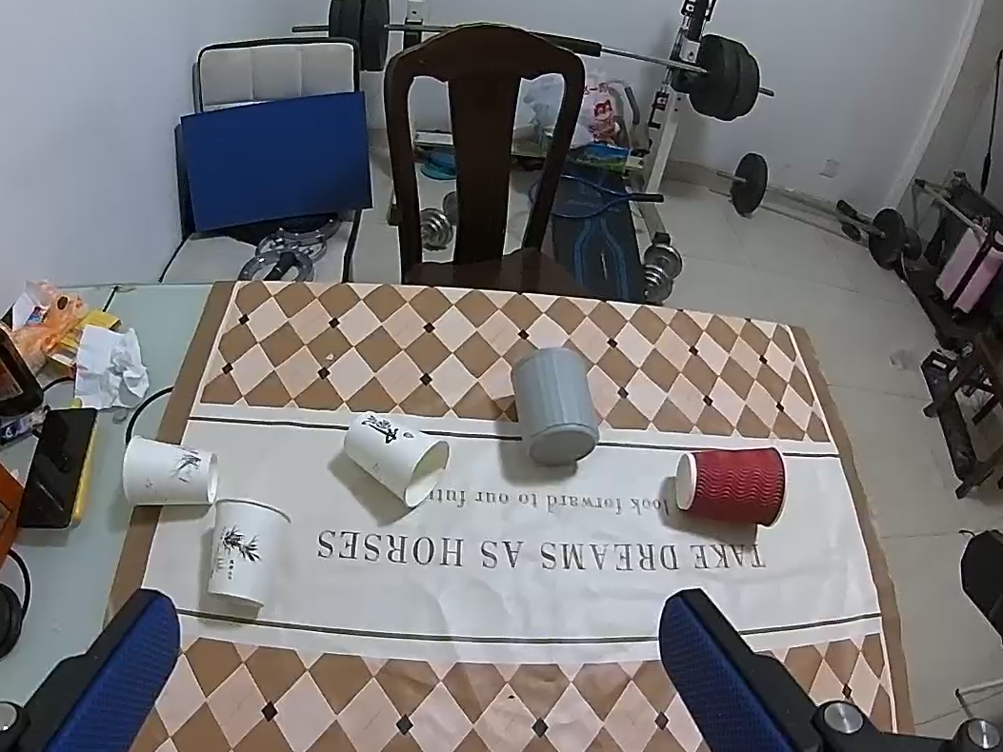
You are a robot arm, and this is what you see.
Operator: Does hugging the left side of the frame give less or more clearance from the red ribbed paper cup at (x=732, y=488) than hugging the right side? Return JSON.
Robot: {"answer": "more"}
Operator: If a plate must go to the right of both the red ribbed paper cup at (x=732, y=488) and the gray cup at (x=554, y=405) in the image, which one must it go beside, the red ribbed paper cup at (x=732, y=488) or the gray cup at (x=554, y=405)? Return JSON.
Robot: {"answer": "the red ribbed paper cup"}
